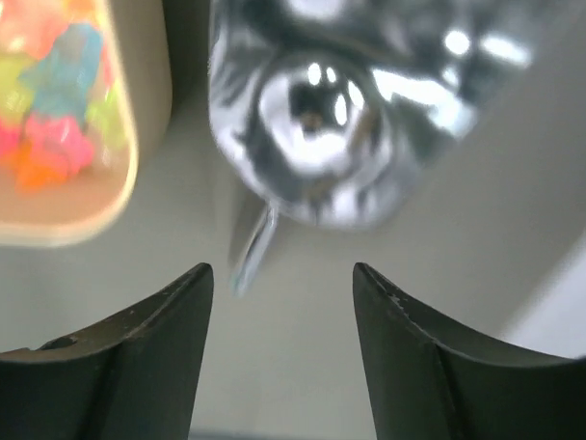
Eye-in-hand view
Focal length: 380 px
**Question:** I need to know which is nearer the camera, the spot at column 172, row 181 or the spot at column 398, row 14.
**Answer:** spot at column 398, row 14

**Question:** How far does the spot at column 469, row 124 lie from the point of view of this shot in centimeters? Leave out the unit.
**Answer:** 13.3

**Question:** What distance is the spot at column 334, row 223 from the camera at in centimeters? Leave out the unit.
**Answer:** 16.2

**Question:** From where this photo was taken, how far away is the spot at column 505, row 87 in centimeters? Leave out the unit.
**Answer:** 12.5

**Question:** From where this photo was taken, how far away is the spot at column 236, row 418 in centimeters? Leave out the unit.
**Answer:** 27.6

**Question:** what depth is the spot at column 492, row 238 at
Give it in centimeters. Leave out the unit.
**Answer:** 16.7

